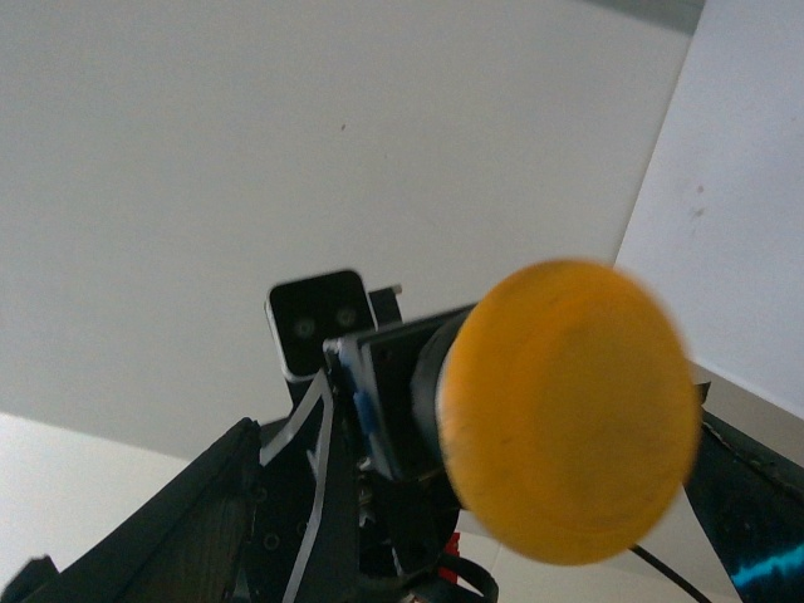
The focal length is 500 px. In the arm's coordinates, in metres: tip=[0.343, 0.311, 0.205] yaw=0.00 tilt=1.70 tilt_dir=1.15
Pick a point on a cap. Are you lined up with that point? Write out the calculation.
Cap: at (572, 407)
Where the gripper would land if it went straight down: right of the image
Error right in the image ≈ 0.016 m, after correcting for the viewing angle (in raw pixels, the point is left of the landing spot)
Error up in the image ≈ -0.035 m
Image right, in the arm's axes = (cos(yaw), sin(yaw)) = (cos(0.00), sin(0.00)) = (1.000, 0.000)
Image up, in the arm's axes = (-sin(yaw), cos(yaw)) = (0.000, 1.000)
Move = error right × image right + error up × image up = 0.016 × (1.000, 0.000) + (-0.035) × (0.000, 1.000) = (0.016, -0.035) m
New position = tip + move = (0.343, 0.311) + (0.016, -0.035) = (0.359, 0.276) m
Length of the move = √(0.016² + (-0.035)²) = 0.038 m
Lined up (within 0.02 m)? 0.038 ≥ 0.02, so no
